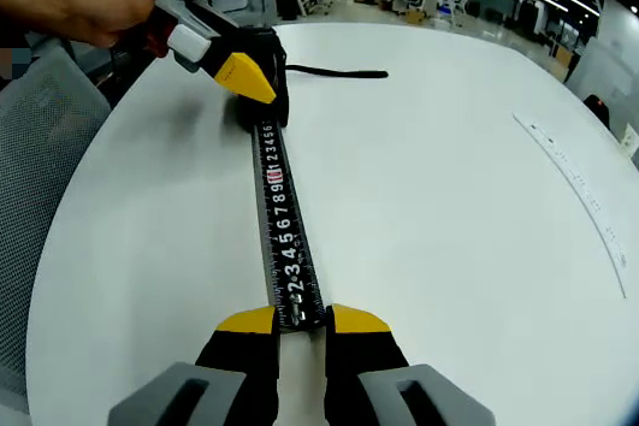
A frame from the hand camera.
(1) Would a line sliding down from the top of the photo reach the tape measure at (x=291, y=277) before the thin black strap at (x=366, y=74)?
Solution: No.
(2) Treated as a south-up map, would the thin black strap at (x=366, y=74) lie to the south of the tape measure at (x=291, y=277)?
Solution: Yes.
